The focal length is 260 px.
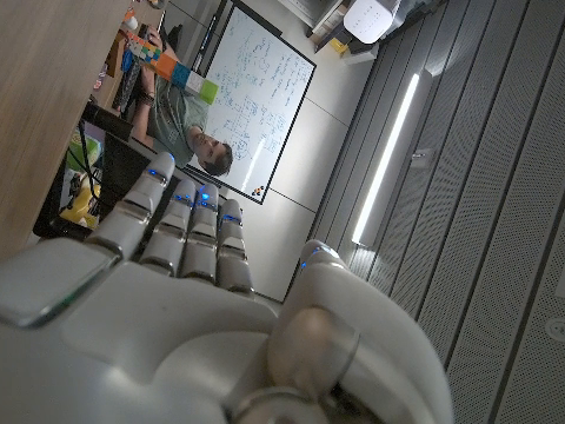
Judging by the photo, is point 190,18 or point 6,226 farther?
point 190,18

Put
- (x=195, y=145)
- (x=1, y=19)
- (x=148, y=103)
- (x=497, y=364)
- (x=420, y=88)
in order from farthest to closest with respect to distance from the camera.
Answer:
(x=420, y=88), (x=195, y=145), (x=148, y=103), (x=497, y=364), (x=1, y=19)

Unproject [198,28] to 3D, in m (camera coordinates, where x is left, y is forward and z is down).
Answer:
(0.662, 2.022, -1.310)

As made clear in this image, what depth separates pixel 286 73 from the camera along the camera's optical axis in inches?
85.39

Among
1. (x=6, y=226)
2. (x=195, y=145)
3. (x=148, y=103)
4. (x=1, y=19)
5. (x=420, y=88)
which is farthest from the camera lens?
(x=420, y=88)

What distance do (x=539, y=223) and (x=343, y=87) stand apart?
189.3 centimetres

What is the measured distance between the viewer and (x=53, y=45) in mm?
288

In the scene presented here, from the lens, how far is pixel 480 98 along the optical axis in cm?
156.7

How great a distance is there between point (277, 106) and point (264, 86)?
17.3cm

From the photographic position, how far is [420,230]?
154.8 centimetres

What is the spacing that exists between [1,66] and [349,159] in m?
2.370

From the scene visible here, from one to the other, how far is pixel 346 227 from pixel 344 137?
3.069 ft

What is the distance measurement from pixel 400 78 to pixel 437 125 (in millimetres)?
711

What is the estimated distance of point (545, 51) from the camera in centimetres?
137.8

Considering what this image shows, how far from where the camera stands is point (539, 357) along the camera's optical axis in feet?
3.203

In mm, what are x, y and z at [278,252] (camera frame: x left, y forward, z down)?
(50, 2412, 350)

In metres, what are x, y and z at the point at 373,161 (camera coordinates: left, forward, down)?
(-0.699, 2.131, -0.358)

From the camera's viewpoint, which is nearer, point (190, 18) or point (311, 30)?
point (190, 18)

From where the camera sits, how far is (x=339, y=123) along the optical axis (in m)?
2.578

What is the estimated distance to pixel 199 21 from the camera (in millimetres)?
2023

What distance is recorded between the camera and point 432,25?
2.167 meters

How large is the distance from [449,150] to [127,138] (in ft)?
5.499

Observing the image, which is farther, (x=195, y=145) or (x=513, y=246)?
(x=195, y=145)
